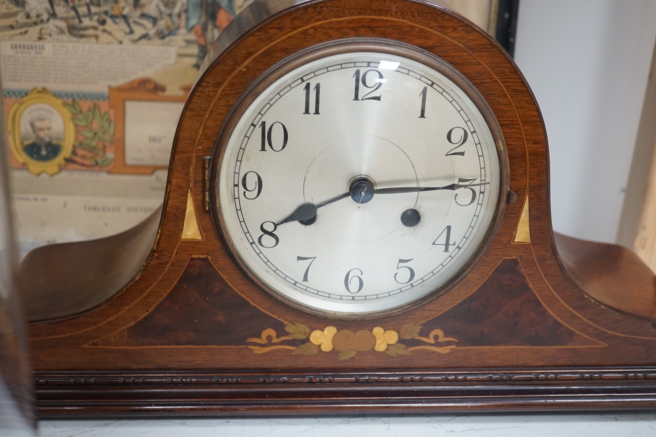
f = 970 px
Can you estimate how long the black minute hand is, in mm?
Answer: Around 58 mm, longest side.
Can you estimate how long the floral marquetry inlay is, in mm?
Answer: Around 110 mm, longest side.
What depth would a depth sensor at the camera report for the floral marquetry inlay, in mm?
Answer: About 511 mm from the camera.
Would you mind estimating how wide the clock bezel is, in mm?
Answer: Roughly 143 mm.
